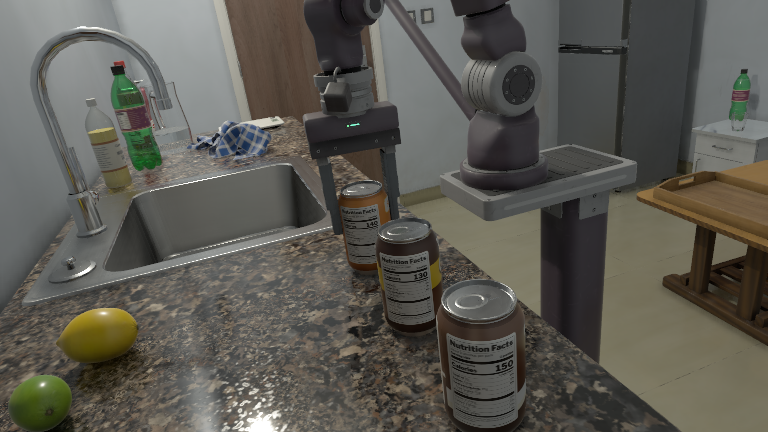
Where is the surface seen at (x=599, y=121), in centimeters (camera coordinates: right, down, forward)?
(133.7, -58.7, 301.1)

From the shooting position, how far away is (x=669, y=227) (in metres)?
2.596

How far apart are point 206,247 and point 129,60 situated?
1.782 metres

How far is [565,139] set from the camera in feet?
10.995

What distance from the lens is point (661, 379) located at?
161.8 centimetres

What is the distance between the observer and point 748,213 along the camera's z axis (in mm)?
1662

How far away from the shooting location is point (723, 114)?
2918 mm

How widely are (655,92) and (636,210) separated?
0.728m

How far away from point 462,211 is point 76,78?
2.259m

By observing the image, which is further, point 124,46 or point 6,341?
point 124,46

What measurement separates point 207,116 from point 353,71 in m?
2.413

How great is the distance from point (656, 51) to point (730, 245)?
119.6cm

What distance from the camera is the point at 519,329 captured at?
0.346 m

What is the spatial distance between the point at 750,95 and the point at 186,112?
3172 millimetres

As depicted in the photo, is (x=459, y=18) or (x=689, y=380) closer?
(x=689, y=380)

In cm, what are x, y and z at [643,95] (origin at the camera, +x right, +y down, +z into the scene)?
(154.4, -71.7, 288.8)

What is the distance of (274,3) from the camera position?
2666 mm

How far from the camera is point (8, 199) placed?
2.665 ft

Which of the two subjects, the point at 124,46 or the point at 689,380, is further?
the point at 689,380

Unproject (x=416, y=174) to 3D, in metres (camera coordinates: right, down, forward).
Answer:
(0.221, -0.282, 3.298)

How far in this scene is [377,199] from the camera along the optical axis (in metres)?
0.609

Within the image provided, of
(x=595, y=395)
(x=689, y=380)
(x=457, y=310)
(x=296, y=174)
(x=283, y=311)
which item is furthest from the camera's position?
(x=689, y=380)

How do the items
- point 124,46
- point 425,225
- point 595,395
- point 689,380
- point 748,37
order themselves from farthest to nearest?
1. point 748,37
2. point 689,380
3. point 124,46
4. point 425,225
5. point 595,395
